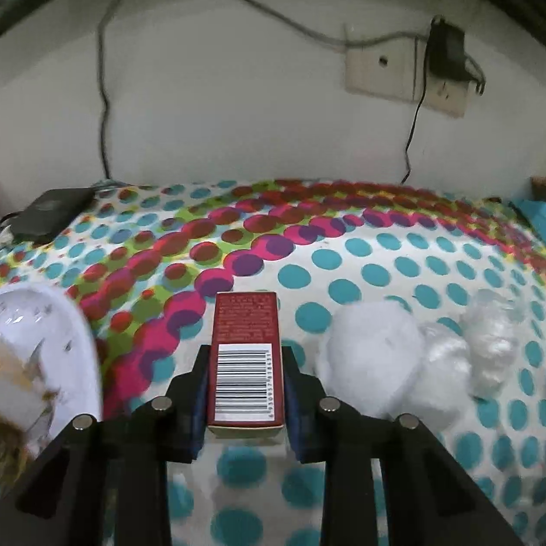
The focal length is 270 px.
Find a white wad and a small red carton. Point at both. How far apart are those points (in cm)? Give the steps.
White wad: at (371, 351), depth ≈ 10.6 cm
Small red carton: at (244, 364), depth ≈ 10.2 cm
Offset in the image plane ≈ 5.6 cm
Depth offset = 10.6 − 10.2 = 0.4 cm
Total distance = √(offset in the image plane² + depth offset²) = √(5.6² + 0.4²) = 5.6 cm
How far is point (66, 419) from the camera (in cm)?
12.3
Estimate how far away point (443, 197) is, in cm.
27.3
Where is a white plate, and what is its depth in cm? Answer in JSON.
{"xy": [75, 329], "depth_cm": 14.3}
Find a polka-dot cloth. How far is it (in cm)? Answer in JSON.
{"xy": [379, 268], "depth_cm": 19.5}
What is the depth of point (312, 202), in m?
0.266
